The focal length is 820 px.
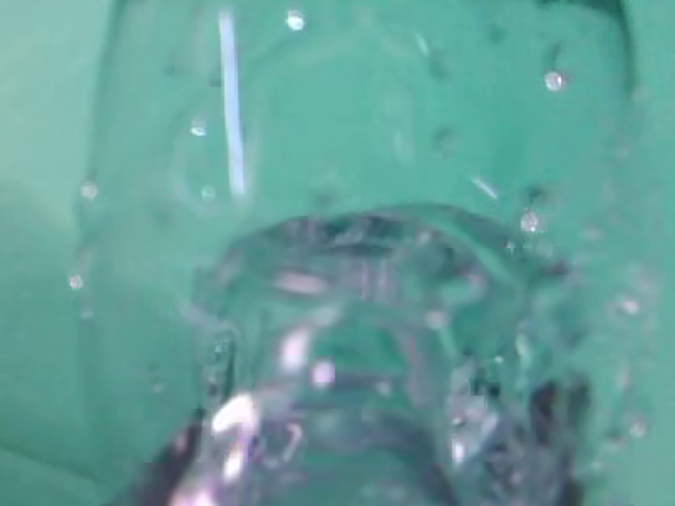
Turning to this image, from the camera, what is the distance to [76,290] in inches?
11.08

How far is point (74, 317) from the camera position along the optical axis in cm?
27.0

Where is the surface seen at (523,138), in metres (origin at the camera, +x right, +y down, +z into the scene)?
(0.072, -0.044, 0.314)

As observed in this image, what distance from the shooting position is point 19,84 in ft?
1.40

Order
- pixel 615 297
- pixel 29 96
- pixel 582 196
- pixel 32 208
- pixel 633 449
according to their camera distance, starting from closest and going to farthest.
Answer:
pixel 633 449, pixel 615 297, pixel 582 196, pixel 32 208, pixel 29 96

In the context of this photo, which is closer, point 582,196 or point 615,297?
point 615,297

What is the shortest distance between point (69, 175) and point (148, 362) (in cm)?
13.0

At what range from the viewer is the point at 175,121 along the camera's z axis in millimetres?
361

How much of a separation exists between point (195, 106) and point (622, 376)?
0.23 metres

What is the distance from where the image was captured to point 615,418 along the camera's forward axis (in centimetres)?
20.5

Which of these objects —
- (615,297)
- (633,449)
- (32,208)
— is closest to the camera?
(633,449)

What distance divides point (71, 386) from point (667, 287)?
0.17 metres

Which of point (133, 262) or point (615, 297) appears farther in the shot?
point (133, 262)

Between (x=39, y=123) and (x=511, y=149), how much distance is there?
0.724ft

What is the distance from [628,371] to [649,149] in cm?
10.9

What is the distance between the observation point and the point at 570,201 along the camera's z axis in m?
0.28

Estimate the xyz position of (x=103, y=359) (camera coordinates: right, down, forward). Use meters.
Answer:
(-0.070, 0.031, 0.251)

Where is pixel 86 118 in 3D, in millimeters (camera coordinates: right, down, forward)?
(-117, -63, 384)

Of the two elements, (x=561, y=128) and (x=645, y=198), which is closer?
(x=645, y=198)

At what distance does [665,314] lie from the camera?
228mm

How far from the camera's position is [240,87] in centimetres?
37.9

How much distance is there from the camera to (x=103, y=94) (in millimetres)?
394

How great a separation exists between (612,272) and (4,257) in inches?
8.29
